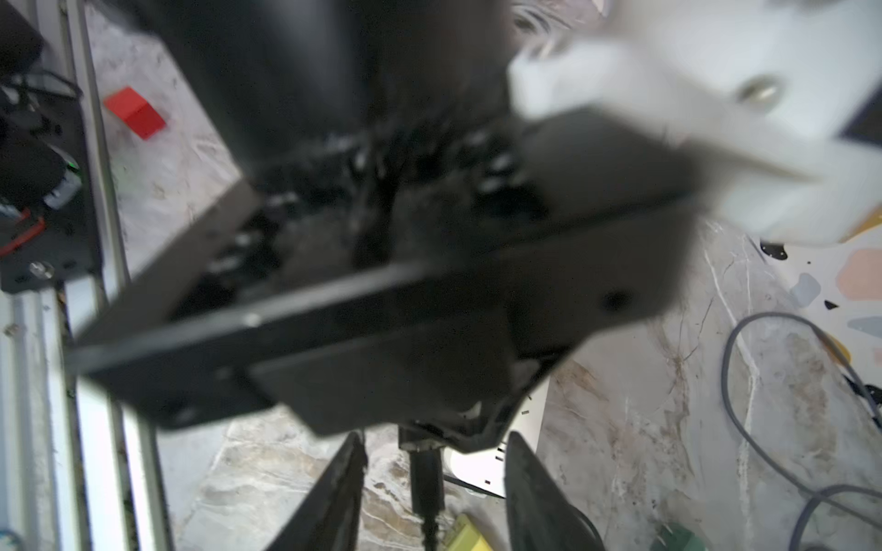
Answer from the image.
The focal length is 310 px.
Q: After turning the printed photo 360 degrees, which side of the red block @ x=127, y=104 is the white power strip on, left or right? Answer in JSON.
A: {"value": "right"}
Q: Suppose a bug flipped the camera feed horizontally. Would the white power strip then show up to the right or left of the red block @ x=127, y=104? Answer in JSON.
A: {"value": "left"}
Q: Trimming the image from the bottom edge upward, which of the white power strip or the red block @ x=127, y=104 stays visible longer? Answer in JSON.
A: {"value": "the red block"}
